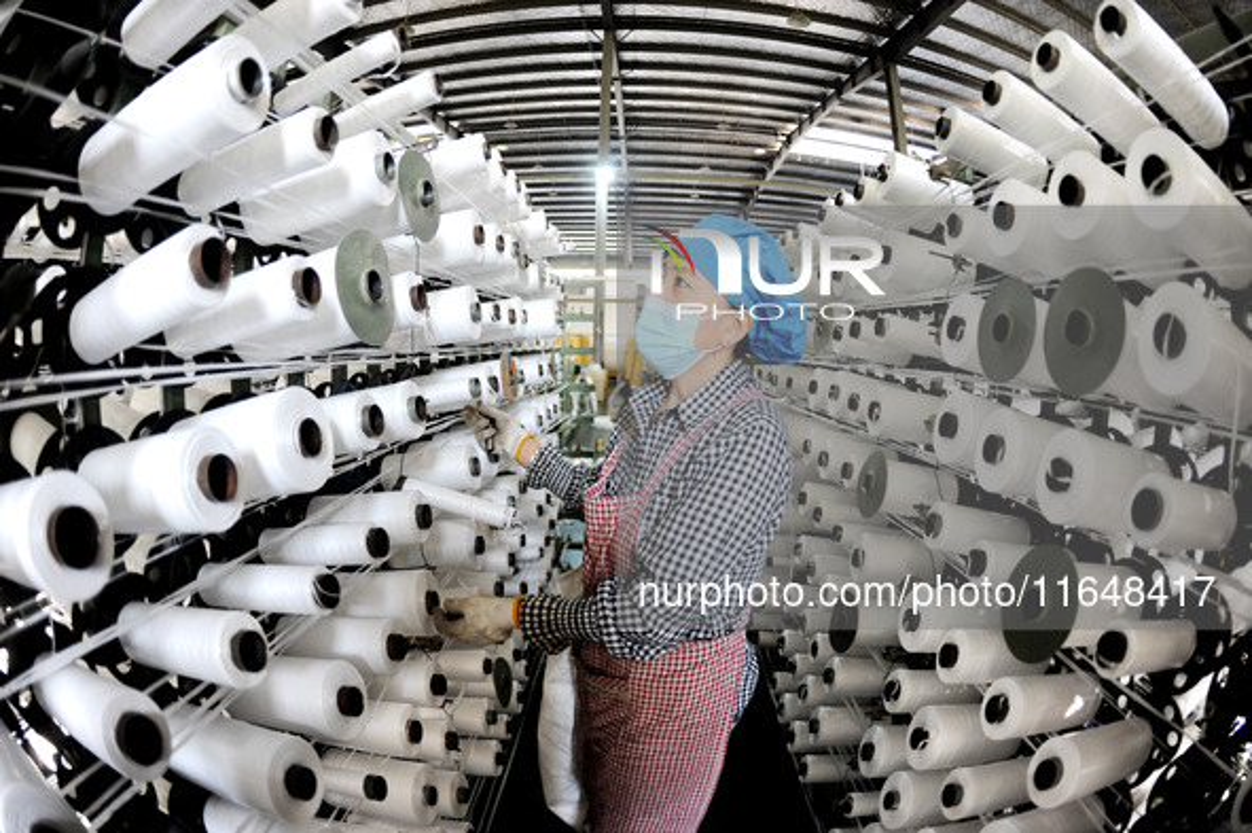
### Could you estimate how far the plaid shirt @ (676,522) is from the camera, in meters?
Roughly 0.86m.

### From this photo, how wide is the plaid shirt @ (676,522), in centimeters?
My estimate is 41cm.

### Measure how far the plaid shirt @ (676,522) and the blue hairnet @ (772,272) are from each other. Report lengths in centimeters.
I get 40cm.

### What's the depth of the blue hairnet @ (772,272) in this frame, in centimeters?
The camera is 97cm from the blue hairnet @ (772,272).

